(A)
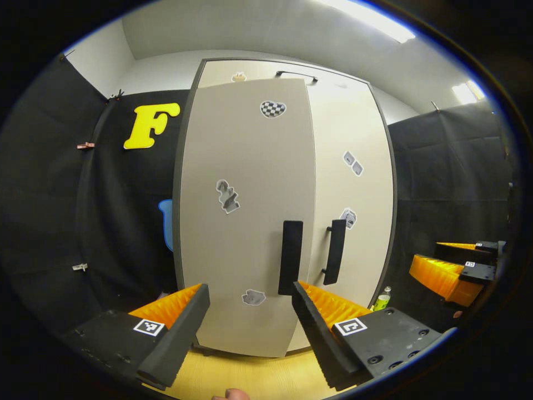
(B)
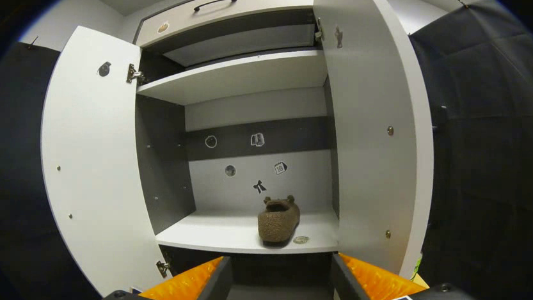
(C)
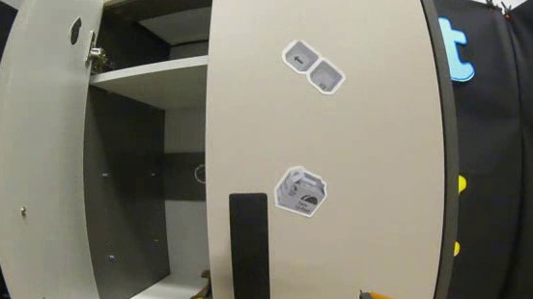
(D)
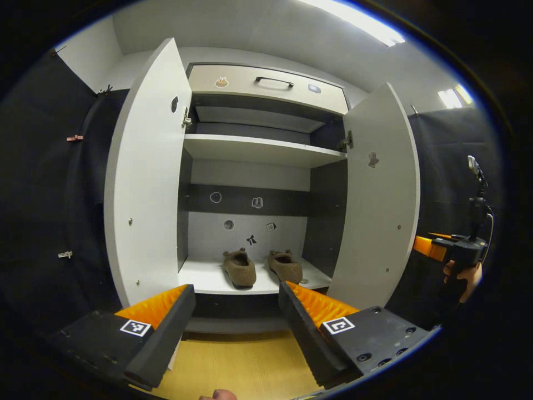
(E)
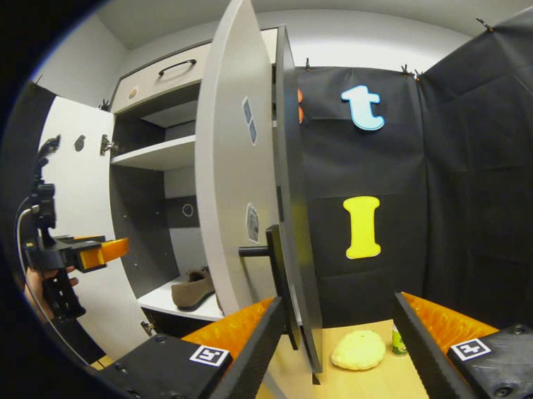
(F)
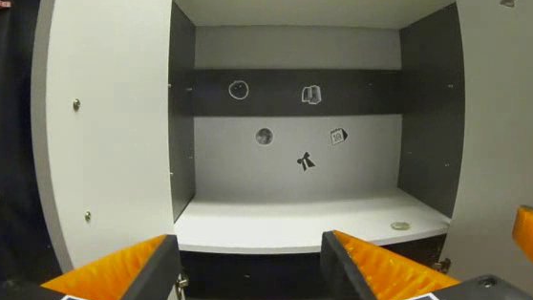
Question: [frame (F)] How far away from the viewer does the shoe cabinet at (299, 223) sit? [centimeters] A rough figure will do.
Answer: In camera coordinates, the shoe cabinet at (299, 223) has a depth of 55 cm.

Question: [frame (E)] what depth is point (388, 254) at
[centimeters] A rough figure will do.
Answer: The image puts point (388, 254) at a depth of 91 cm.

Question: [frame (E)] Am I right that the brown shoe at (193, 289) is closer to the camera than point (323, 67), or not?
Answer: Yes

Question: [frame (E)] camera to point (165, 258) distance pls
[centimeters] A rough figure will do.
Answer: The depth of point (165, 258) is 74 cm.

